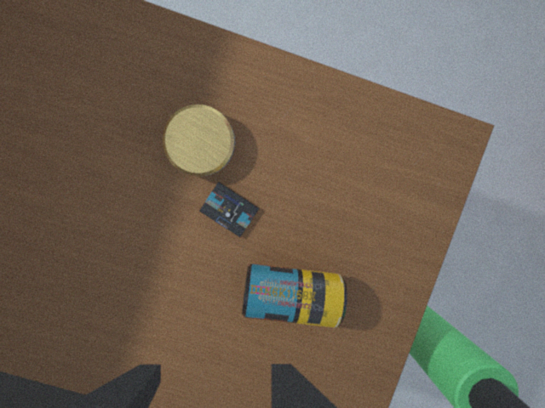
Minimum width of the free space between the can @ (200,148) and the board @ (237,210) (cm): 1.2 centimeters
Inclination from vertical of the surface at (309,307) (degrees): 88 deg
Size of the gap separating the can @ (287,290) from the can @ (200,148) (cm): 12.1 centimeters
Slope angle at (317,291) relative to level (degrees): 31 deg
